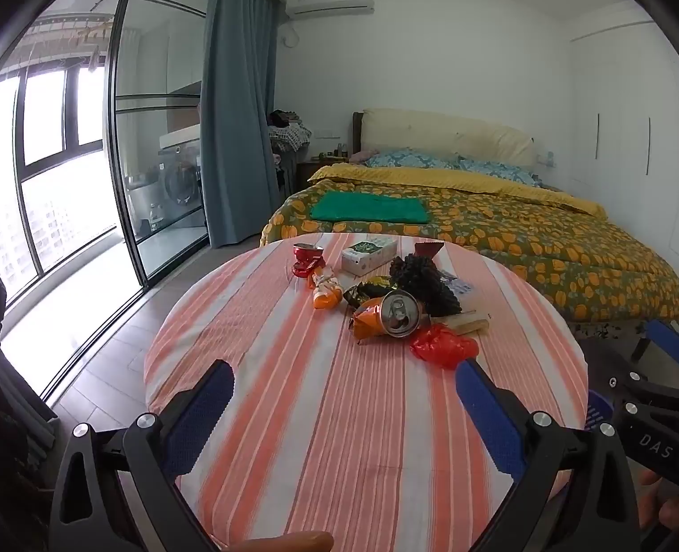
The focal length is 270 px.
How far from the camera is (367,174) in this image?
1.278m

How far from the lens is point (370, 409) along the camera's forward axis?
0.250 metres

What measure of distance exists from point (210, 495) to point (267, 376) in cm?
15.3

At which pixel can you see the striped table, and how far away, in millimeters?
(300,435), 223 millimeters

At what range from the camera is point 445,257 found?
57.2cm

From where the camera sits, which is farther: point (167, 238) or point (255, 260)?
point (167, 238)

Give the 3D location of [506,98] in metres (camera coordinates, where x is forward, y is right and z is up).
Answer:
(1.826, 1.565, 1.715)

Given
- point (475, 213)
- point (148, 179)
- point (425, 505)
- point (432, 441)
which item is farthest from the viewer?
point (148, 179)

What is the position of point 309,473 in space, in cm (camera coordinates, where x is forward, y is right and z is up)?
(18.8, -2.7, -16.8)

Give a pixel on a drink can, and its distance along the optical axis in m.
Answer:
(398,314), 0.309 m

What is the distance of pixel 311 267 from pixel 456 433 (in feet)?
1.081

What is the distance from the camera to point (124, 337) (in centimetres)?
106.5

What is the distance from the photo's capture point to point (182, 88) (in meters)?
1.927

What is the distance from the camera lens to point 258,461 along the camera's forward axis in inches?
7.68

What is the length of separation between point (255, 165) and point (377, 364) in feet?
6.377

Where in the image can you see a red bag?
(443, 345)

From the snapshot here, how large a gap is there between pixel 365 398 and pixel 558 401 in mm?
240

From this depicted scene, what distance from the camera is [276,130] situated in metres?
2.097

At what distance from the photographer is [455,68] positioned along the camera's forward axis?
183.3cm

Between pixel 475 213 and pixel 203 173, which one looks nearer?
pixel 475 213
